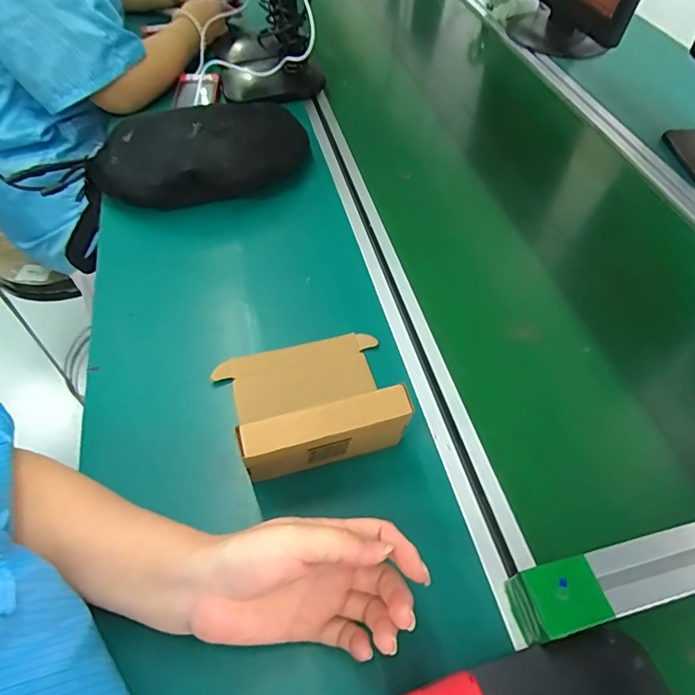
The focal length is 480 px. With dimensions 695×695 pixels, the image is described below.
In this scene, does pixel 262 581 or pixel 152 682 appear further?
pixel 152 682

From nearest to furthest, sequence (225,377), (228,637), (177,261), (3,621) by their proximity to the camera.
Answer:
(3,621)
(228,637)
(225,377)
(177,261)

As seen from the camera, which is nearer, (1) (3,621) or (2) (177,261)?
(1) (3,621)

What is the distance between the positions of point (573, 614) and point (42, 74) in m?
0.805

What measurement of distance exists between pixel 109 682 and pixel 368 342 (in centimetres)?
32.8

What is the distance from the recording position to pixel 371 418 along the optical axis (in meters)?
0.350

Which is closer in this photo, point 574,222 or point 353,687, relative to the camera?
point 353,687

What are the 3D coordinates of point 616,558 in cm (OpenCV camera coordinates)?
(18.8, 14.7, 33.3)

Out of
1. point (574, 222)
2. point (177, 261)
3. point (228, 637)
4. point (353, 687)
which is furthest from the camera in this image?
point (574, 222)

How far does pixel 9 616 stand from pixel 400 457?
28.6 cm

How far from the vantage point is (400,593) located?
0.958ft

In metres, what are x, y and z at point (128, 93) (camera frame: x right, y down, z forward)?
(-0.315, -0.365, 0.688)

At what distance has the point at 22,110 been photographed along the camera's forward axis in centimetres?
66.1

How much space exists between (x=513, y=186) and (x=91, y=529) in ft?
4.088

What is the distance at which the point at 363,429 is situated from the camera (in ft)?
1.160

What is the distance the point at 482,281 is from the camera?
1.306 m

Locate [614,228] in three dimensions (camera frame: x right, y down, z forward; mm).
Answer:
(543, -241, 969)

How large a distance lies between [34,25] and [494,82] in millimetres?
933

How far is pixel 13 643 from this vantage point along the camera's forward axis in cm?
23.4

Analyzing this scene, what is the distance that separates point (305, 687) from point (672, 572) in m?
0.261

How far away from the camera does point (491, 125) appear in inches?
47.93

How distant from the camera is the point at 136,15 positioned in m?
0.827

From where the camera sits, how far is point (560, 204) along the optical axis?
1083 millimetres
